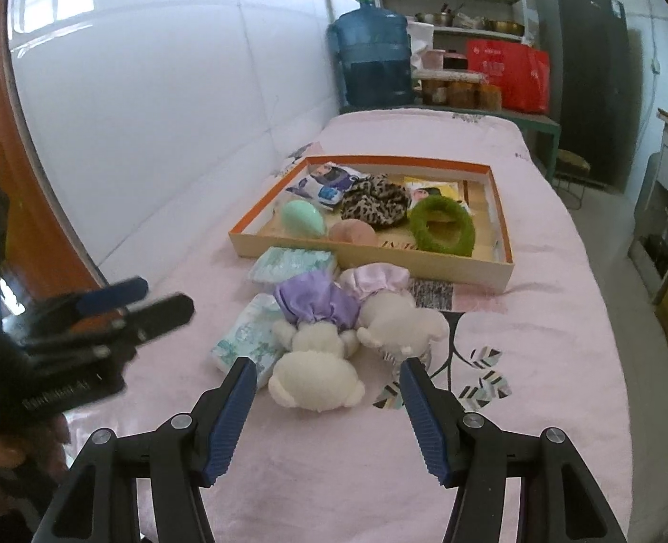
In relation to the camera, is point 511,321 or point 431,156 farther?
point 431,156

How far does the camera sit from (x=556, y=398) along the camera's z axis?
0.510 ft

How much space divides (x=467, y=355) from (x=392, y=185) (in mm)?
223

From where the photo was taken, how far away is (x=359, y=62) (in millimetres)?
859

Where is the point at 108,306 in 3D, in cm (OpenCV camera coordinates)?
(-16.3, 2.3, 16.5)

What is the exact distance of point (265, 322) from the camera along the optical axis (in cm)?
22.8

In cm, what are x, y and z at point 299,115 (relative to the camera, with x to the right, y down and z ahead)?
(-8.8, -40.4, 67.8)

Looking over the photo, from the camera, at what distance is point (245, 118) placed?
485 mm

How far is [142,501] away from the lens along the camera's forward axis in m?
0.128

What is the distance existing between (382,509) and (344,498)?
0.080 feet

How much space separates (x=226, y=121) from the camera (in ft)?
1.441

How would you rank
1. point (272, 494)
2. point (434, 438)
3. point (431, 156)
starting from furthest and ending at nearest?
point (431, 156) > point (272, 494) > point (434, 438)

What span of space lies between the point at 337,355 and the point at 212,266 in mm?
218

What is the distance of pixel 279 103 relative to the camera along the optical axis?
58.6 centimetres

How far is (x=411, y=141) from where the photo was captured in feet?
1.873

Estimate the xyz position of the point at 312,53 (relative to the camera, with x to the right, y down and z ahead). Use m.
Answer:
(-0.061, -0.647, 0.693)

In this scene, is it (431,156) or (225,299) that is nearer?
(225,299)

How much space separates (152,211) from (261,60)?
16.09 inches

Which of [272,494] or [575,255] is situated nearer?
[272,494]

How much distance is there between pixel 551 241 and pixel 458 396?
0.775ft

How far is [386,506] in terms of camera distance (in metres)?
0.131

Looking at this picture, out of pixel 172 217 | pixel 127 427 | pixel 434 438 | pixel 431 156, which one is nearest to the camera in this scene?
pixel 434 438

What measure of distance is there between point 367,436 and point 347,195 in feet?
0.873
